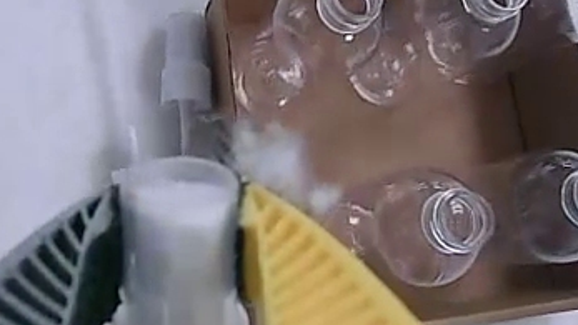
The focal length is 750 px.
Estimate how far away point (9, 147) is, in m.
0.330
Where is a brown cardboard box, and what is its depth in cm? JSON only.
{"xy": [455, 127], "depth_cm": 36.8}
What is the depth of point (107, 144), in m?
0.337
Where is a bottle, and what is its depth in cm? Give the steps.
Location: (568, 202)
Opposite edges: (573, 152), (573, 260)
Size in the image = 260 − 152 = 108 px
Physical size ≈ 4.6 cm
Distance from the camera = focal length × physical size ÷ size in the image = 750 × 4.6 ÷ 108 = 31.9 cm
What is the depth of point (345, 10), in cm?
33.6
